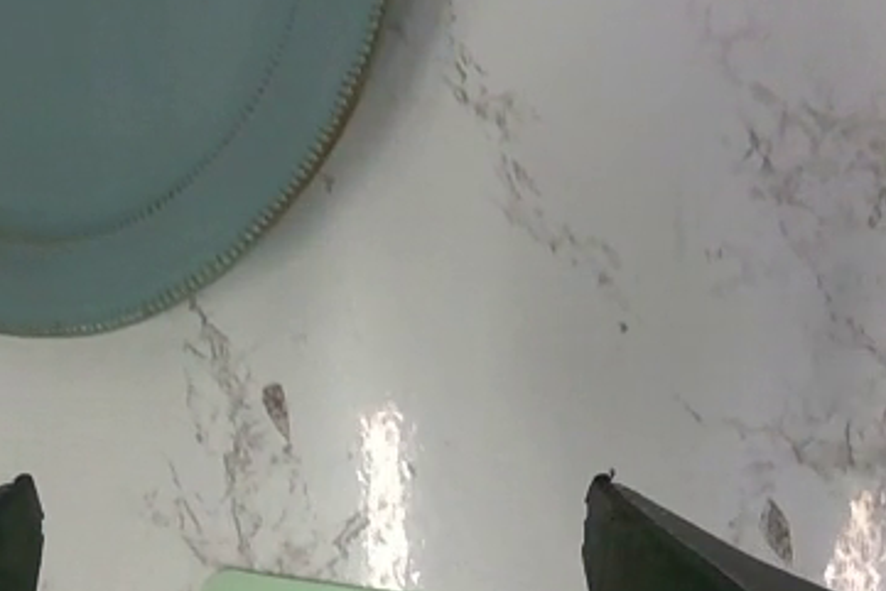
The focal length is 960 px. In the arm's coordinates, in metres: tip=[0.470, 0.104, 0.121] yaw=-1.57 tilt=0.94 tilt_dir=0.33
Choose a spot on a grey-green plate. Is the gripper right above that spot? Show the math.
Grey-green plate: at (82, 30)
Going straight down, the gripper lands at: (480, 456)
Gap right in the image ≈ -0.111 m
Gap up in the image ≈ 0.121 m
Image right, in the arm's axes = (cos(yaw), sin(yaw)) = (cos(-1.57), sin(-1.57)) = (0.001, -1.000)
Image up, in the arm's axes = (-sin(yaw), cos(yaw)) = (1.000, 0.001)
Move = gap right * image right + gap up * image up = -0.111 * (0.001, -1.000) + 0.121 * (1.000, 0.001) = (0.121, 0.111) m
Target = tip + move = (0.470, 0.104) + (0.121, 0.111) = (0.591, 0.215) m
Distance to move = sqrt(0.121^2 + 0.111^2) = 0.164 m
Lined up (within 0.02 m)? 0.164 >= 0.02, so no
